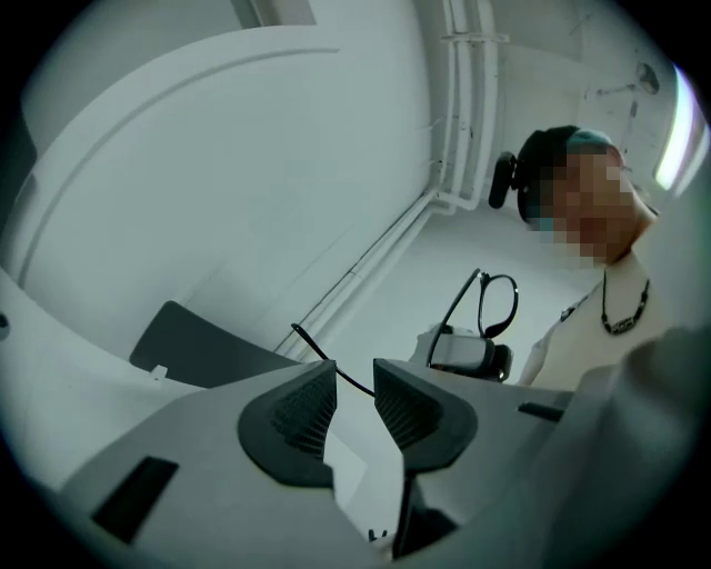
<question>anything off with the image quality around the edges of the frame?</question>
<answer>Yes, the wide fisheye view bends straight lines and the corners go black.</answer>
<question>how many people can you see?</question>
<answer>just one</answer>
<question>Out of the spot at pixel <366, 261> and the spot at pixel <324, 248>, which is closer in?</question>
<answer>the spot at pixel <324, 248></answer>
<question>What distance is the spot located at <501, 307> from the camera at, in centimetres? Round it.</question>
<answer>91 cm</answer>
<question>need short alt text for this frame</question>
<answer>Fisheye gripper view of a person in a pale room</answer>
